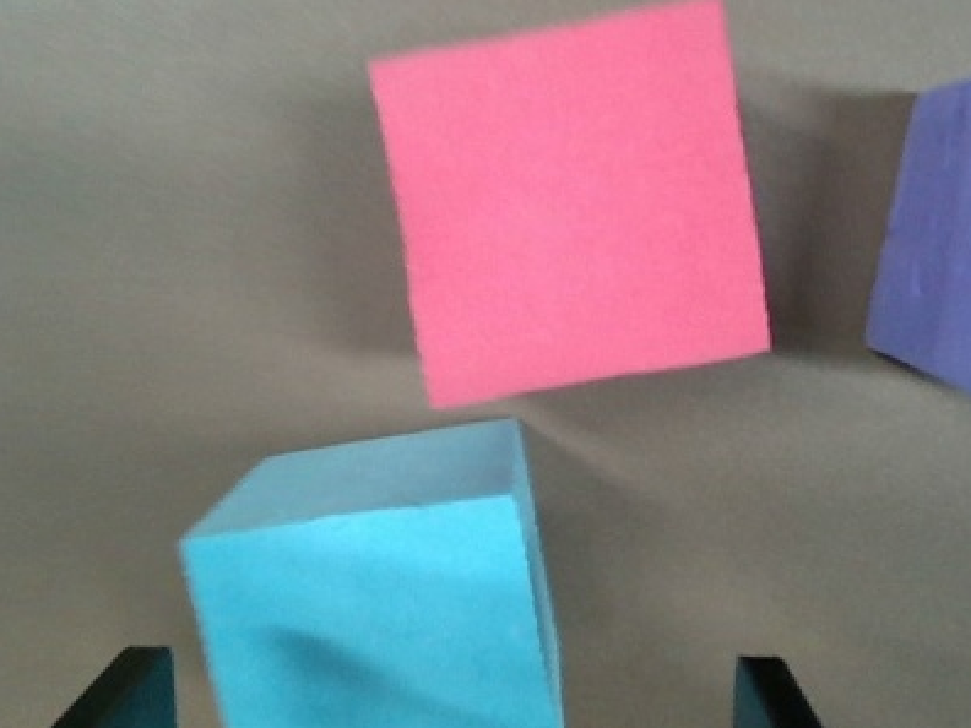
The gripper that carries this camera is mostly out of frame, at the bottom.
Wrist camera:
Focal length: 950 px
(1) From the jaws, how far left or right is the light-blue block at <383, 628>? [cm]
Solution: 1.3cm left
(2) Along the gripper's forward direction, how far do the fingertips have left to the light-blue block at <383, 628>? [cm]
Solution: 0.7cm
